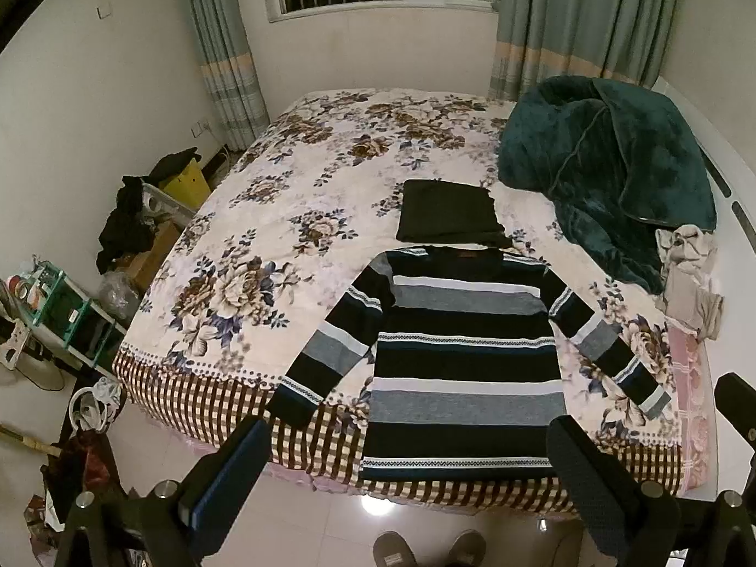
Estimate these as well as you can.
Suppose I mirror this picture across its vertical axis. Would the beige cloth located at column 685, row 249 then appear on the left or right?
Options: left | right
left
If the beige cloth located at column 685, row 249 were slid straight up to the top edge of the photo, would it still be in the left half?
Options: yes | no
no
